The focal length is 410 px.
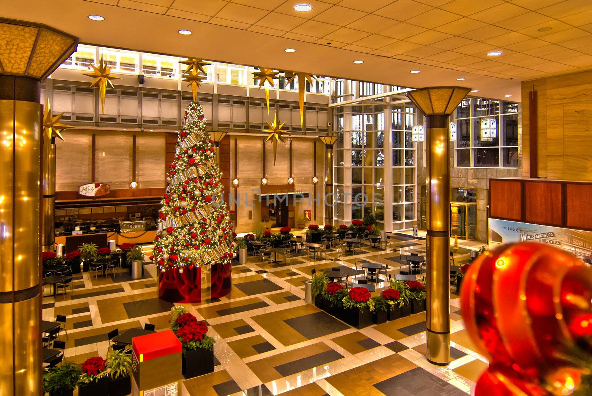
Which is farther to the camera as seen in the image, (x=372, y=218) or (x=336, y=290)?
(x=372, y=218)

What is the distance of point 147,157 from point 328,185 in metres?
9.54

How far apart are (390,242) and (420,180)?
5093 mm

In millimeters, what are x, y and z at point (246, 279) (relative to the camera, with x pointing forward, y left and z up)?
(13125, 1586, -2606)

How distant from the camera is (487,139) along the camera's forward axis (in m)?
19.2

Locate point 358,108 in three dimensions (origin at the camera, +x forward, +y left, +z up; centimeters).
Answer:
(2311, -352, 500)

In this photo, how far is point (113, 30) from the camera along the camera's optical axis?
4645 mm

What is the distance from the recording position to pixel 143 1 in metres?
3.77

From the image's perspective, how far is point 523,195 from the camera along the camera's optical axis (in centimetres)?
768

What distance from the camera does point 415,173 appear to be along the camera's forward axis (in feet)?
76.6

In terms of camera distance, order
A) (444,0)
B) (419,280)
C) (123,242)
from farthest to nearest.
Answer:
(123,242) → (419,280) → (444,0)

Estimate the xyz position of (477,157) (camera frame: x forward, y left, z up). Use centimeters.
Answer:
(1980, -874, 196)

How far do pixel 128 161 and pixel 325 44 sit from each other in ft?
52.2

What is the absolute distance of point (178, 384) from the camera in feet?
17.6

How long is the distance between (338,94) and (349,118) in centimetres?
161

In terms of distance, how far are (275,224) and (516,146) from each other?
12656mm

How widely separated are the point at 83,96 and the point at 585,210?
59.3 ft

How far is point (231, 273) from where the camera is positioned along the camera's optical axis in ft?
44.0

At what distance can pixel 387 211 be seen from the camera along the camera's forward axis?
21.9m

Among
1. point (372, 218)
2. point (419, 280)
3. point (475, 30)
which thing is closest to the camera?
point (475, 30)

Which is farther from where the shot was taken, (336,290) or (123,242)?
(123,242)

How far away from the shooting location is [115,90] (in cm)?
1808

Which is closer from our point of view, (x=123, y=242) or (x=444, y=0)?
(x=444, y=0)
